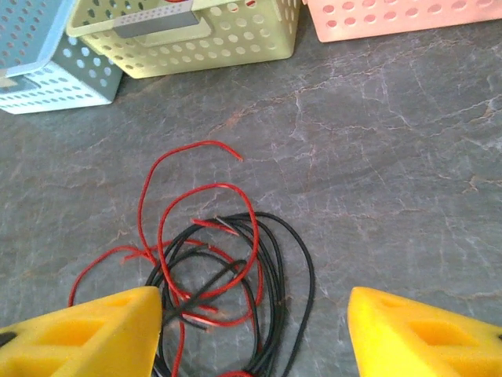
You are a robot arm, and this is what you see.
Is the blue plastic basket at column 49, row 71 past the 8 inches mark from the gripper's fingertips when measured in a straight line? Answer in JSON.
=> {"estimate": true}
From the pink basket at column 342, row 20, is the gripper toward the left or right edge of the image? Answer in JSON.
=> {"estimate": "left"}
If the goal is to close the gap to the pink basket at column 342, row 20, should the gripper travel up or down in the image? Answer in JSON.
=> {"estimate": "up"}
